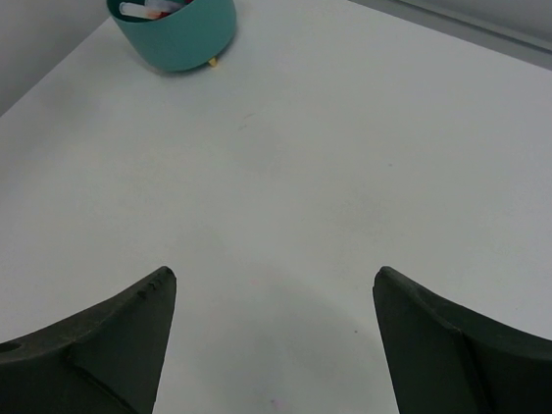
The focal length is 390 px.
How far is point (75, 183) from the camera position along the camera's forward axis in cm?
48.6

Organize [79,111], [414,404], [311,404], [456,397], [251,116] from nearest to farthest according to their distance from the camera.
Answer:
[456,397]
[414,404]
[311,404]
[251,116]
[79,111]

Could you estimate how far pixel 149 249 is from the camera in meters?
0.418

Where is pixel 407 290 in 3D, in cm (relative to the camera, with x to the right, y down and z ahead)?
(3.9, 2.5, 11.3)

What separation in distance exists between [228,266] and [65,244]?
0.685 ft

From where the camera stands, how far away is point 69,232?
1.495 ft

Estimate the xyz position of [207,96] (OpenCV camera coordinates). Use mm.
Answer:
(-88, -141, 497)

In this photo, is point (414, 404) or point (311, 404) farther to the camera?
point (311, 404)

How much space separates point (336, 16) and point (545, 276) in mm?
389

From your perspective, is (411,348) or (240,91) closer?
(411,348)

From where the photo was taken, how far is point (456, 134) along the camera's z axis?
39.1 cm

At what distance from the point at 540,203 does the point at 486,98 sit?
4.96 inches

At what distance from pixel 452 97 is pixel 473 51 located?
6.9 cm

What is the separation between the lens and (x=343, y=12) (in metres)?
0.506

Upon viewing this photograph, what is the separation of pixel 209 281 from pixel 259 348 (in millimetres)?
85

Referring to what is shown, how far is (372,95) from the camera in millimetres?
437

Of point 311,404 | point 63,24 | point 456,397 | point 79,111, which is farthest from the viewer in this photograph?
point 63,24

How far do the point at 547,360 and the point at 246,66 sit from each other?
0.499 metres

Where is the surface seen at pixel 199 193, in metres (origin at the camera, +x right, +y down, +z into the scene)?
(-0.086, -0.015, 0.434)

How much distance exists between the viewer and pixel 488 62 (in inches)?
16.51

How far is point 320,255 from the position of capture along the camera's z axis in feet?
1.211

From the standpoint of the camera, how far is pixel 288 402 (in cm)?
31.9

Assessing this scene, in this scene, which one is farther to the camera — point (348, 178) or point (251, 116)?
point (251, 116)
